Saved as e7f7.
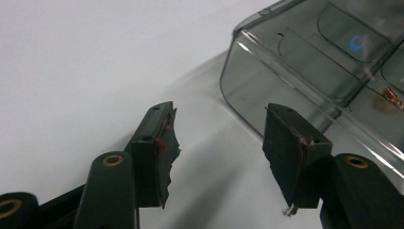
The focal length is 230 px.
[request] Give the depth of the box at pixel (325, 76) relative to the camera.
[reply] About 173 mm.
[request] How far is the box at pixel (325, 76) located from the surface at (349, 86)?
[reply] It's about 18 mm.
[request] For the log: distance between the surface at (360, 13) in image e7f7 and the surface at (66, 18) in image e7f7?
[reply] My estimate is 256 mm.
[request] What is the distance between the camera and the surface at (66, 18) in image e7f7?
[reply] 164 mm from the camera.
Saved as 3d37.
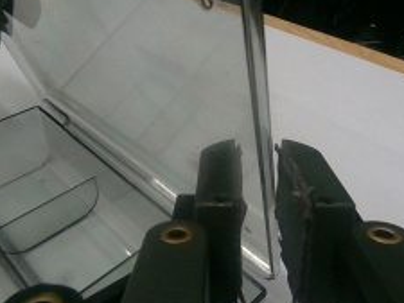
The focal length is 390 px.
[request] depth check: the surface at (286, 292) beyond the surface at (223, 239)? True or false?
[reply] True.
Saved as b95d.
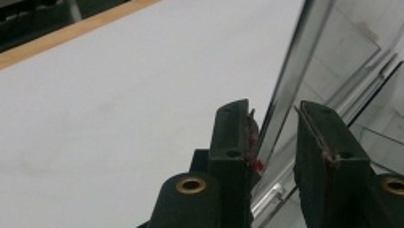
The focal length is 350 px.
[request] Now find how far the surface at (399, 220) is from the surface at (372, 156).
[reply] Roughly 182 mm.
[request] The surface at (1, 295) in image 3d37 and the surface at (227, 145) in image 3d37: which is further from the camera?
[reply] Looks like the surface at (1, 295) in image 3d37.
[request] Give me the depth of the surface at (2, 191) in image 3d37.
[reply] The camera is 248 mm from the surface at (2, 191) in image 3d37.
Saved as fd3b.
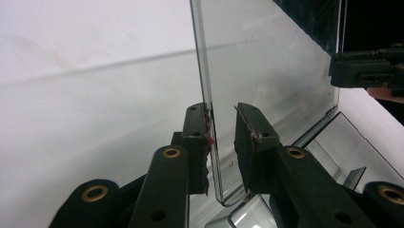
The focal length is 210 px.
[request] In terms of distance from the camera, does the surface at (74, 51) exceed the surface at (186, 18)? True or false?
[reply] False.
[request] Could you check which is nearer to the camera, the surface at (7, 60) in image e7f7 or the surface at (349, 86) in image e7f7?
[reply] The surface at (7, 60) in image e7f7 is closer to the camera.
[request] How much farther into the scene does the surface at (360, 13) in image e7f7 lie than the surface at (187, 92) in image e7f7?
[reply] 73 mm.
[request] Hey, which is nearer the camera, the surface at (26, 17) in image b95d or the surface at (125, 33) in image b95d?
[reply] The surface at (125, 33) in image b95d, I think.
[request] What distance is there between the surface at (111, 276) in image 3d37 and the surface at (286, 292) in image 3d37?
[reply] About 88 mm, straight-line.
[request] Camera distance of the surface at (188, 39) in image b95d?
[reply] Looks like 381 mm.
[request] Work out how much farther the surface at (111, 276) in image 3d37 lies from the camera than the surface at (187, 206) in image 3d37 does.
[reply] 112 mm farther.
